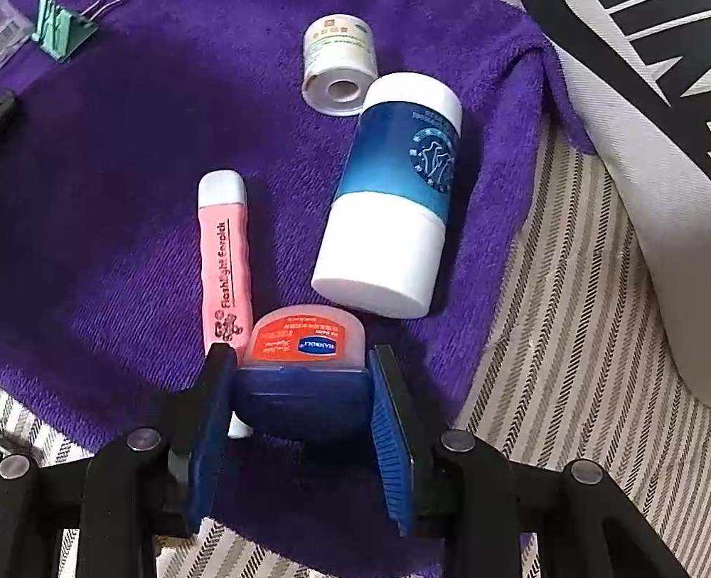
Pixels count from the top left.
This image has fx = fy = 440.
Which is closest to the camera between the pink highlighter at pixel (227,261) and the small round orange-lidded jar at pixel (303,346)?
the small round orange-lidded jar

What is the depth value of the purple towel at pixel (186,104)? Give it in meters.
roughly 0.159m

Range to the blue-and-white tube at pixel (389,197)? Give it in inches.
roughly 4.6in

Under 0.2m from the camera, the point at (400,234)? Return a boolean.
true

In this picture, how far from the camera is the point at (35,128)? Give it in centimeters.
roughly 15.1cm

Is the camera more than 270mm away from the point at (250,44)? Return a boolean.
false

